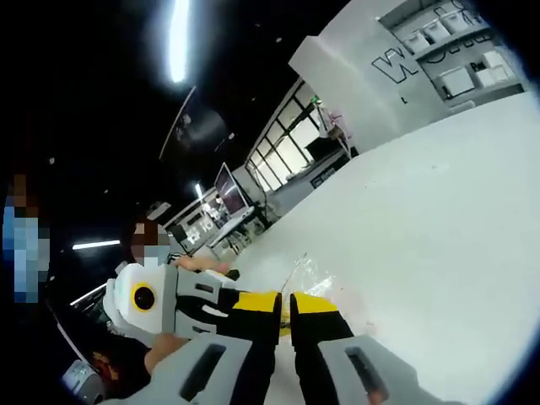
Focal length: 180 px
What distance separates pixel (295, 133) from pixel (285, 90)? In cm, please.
I get 113.4 cm.
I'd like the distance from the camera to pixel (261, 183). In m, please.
It's about 6.079 m away.
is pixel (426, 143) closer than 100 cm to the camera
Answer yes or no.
Yes
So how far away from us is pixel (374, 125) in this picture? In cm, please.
Roughly 214.0 cm.
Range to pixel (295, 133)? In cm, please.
407.3 cm.
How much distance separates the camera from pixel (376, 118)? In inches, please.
About 81.2 in.
